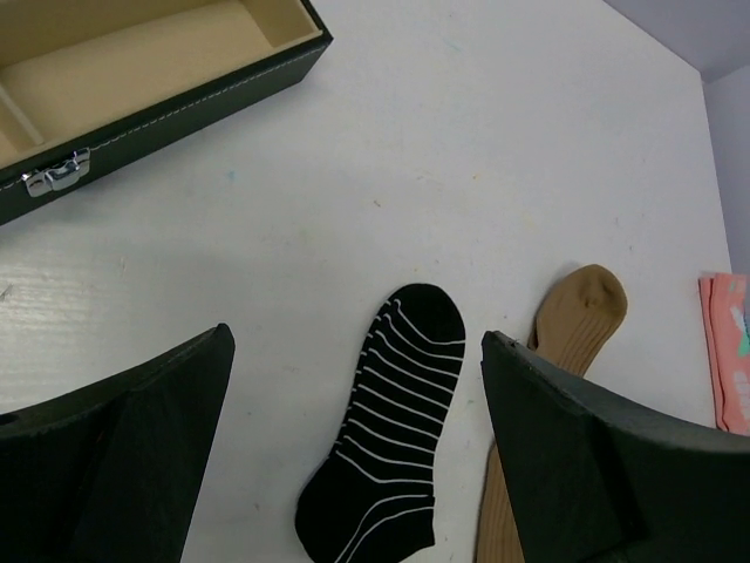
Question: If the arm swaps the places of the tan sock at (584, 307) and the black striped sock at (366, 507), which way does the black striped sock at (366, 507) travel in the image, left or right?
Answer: right

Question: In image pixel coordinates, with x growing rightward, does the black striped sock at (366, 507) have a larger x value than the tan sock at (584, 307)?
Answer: no

